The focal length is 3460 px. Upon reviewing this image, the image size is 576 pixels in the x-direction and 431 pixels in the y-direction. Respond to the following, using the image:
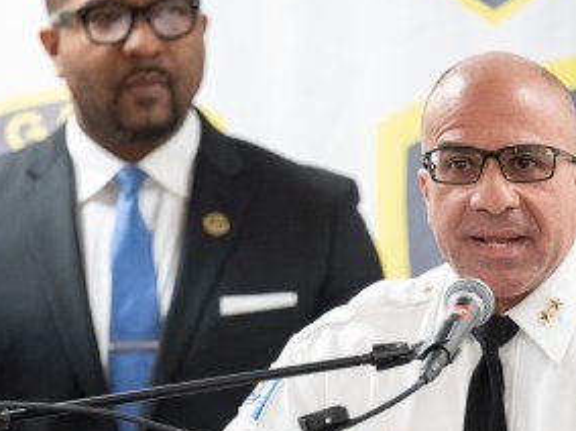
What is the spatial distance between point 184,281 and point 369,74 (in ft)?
2.01

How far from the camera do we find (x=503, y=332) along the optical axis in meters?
5.93

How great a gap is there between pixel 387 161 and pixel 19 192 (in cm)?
84

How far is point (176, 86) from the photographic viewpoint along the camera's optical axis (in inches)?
297

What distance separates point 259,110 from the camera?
7.61 meters

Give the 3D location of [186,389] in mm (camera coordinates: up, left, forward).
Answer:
(-209, 122, 4153)

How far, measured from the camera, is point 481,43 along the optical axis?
742 cm

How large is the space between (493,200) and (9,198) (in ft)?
6.64

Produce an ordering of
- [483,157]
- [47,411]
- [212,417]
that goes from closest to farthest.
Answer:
[47,411]
[483,157]
[212,417]

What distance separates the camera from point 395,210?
7.47 m

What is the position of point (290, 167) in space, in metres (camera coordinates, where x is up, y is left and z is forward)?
(0.10, 0.00, 7.58)

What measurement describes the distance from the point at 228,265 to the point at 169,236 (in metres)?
0.18

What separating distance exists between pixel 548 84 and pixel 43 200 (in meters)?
1.86

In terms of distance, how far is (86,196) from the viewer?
757 centimetres

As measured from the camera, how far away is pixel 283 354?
631 centimetres

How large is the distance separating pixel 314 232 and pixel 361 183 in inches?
5.8

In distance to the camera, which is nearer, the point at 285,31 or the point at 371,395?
the point at 371,395

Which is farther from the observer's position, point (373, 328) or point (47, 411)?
point (373, 328)

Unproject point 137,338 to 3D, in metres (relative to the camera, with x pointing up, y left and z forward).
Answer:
(-0.26, 0.32, 7.35)

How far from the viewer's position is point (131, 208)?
7.54 meters

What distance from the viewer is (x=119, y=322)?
7370 millimetres

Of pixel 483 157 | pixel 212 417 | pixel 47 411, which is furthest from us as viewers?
pixel 212 417

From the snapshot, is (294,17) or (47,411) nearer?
(47,411)
